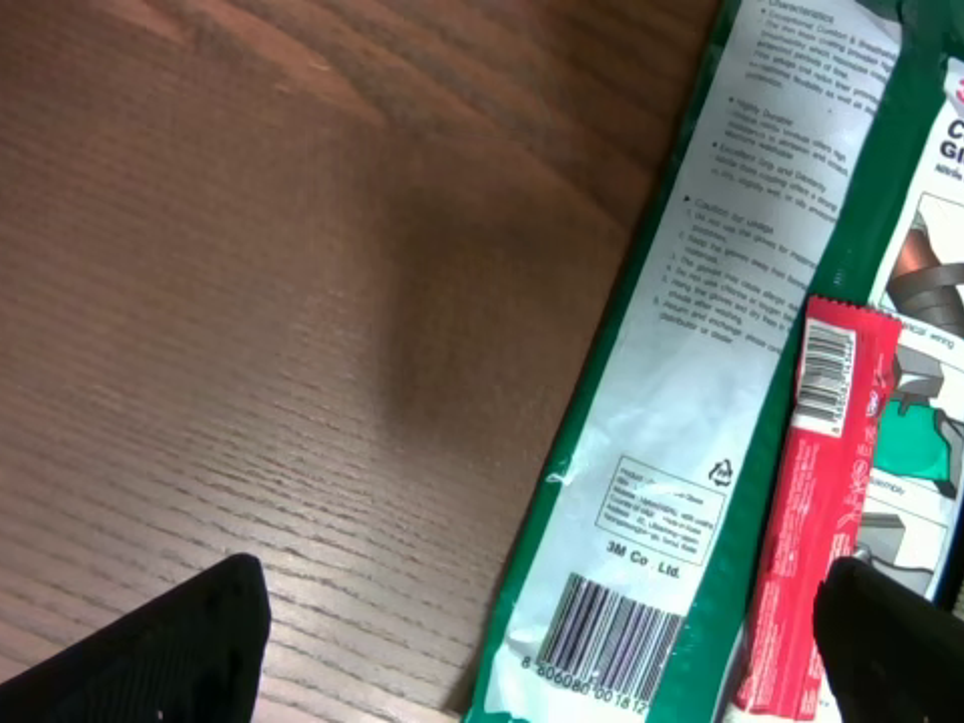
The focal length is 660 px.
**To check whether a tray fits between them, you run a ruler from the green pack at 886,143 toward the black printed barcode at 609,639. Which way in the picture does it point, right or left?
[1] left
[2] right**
1

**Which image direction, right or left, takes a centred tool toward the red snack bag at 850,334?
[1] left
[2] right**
2

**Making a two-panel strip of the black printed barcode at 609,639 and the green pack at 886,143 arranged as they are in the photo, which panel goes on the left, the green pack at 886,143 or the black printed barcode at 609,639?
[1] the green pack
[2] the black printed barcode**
2

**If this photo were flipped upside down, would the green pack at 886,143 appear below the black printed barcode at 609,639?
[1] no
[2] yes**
2

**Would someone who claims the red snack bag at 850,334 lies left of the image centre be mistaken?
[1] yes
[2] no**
1

